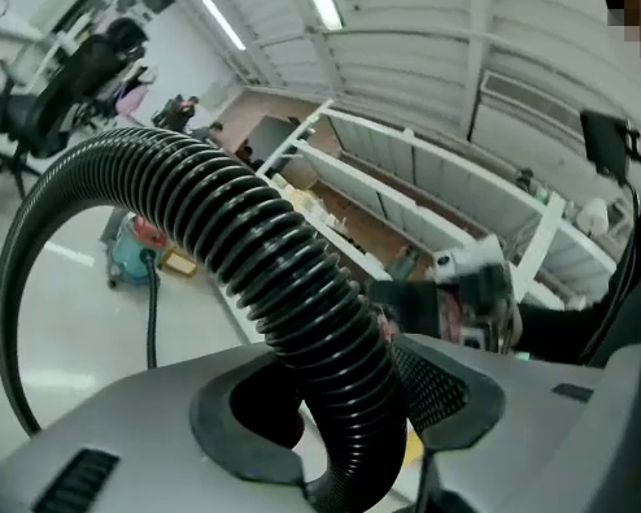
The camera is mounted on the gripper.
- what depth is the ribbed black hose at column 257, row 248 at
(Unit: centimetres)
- 6.8 centimetres
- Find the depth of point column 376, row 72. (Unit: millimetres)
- 1831 millimetres
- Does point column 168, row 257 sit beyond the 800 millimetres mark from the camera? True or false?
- true
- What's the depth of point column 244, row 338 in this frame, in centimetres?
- 144.6 centimetres
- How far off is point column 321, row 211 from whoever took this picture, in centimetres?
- 148.2 centimetres
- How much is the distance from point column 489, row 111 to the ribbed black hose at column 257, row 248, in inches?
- 83.1 inches
